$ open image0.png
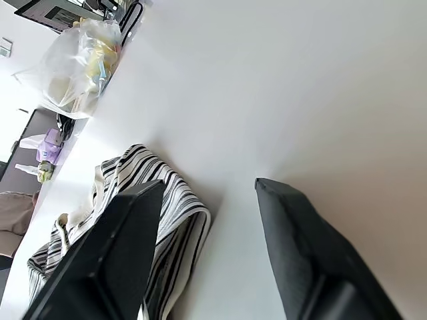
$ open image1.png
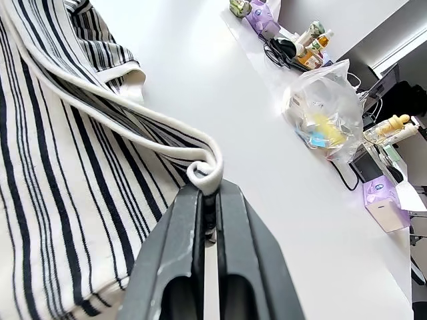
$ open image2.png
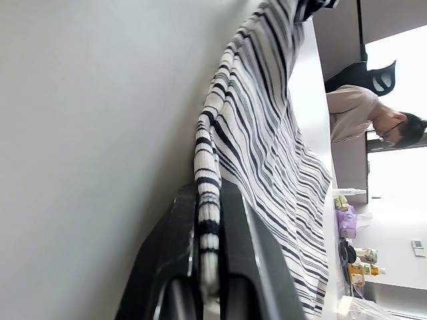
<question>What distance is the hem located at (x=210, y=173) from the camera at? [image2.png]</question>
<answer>about 8.1 centimetres</answer>
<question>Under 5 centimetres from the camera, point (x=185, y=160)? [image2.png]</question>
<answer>no</answer>
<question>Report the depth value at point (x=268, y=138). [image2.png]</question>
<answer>about 15.5 centimetres</answer>
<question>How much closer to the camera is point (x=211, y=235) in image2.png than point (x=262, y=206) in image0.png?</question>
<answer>2.7 centimetres</answer>
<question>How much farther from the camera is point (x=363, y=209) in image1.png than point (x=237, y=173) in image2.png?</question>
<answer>41.4 centimetres</answer>
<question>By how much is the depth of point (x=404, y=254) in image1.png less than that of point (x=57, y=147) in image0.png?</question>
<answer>25.8 centimetres</answer>
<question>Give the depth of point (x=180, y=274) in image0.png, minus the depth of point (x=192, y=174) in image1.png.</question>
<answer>2.9 centimetres</answer>
